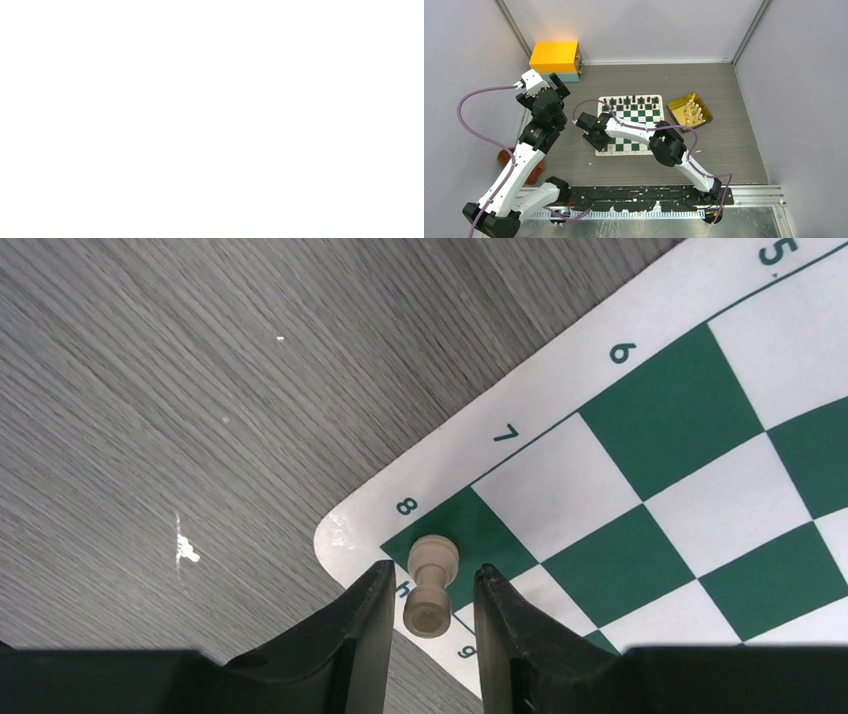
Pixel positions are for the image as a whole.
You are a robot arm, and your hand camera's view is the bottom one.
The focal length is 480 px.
Q1. How far is it, along the gripper's heading, from the fingertips to the board seen at [698, 461] in centimeters? Digits only.
A1. 1.6

Q2. If you want to line up with the board seen at [698, 461], is it a left or a right move?
A2. right

